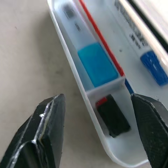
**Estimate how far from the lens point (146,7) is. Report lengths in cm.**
Depth: 12.6cm.

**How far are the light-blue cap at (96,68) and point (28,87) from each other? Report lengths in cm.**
They're about 7.5cm apart.

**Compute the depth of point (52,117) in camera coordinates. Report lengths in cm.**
Approximately 7.0cm.

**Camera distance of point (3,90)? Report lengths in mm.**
Point (3,90) sits about 147mm away.

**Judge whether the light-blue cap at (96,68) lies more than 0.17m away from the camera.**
nope

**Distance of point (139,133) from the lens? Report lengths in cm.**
About 8.8cm from the camera.

